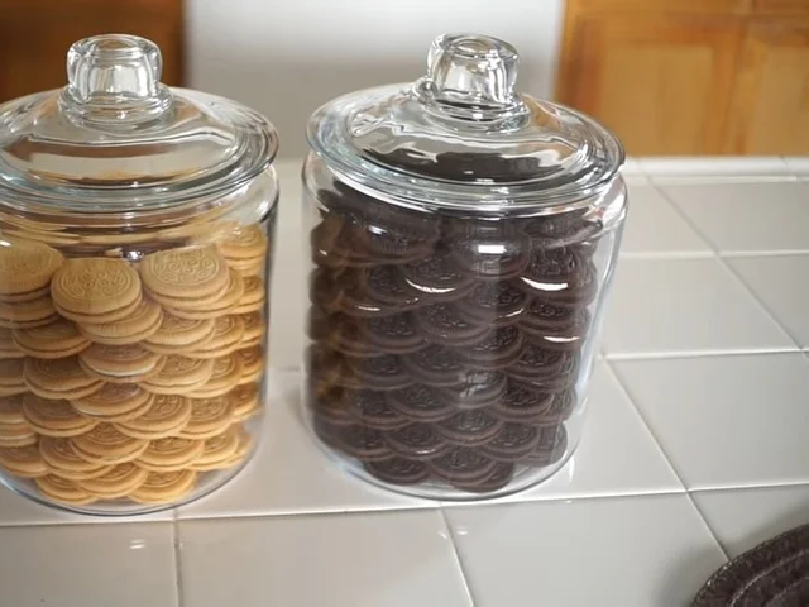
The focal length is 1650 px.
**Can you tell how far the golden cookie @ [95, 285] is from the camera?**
~85.0 cm

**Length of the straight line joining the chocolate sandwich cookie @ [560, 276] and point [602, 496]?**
~14.5 cm

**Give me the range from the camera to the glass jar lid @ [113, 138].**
~86.6 cm

